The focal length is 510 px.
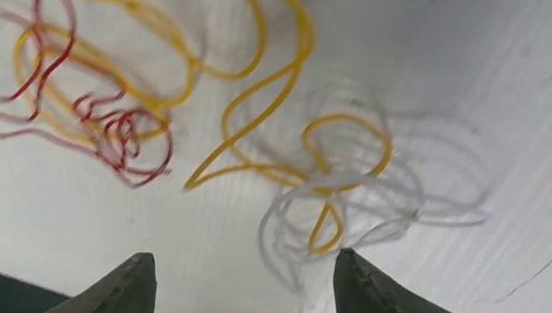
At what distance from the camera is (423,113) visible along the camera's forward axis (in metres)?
0.158

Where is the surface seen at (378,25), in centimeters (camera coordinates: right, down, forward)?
(2.8, -3.6, 14.3)

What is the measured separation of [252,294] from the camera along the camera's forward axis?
24.2 cm

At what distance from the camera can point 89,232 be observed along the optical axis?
0.241m

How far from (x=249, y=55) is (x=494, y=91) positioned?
0.237ft

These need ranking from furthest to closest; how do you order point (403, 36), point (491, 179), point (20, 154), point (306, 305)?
point (306, 305) → point (20, 154) → point (491, 179) → point (403, 36)

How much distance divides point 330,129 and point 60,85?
0.101m

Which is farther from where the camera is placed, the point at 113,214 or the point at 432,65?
the point at 113,214

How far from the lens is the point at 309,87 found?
0.161 meters

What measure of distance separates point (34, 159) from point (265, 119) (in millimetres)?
111

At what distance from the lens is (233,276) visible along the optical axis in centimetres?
23.5

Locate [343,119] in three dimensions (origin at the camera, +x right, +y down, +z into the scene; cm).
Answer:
(2.2, -1.2, 16.6)

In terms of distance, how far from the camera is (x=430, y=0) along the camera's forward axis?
5.37 inches

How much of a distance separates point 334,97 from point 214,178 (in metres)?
0.061

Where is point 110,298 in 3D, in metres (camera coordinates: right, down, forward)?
(-0.034, 0.029, 0.098)

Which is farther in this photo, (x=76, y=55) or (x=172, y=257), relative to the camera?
(x=172, y=257)

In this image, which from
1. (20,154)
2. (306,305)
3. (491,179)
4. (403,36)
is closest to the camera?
(403,36)

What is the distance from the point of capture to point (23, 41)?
0.175 m

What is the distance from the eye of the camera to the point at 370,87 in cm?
15.6

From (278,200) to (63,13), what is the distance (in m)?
0.100

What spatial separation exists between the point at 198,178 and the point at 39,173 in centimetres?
7.9

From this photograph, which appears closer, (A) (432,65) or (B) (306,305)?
(A) (432,65)

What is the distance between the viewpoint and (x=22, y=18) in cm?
16.9
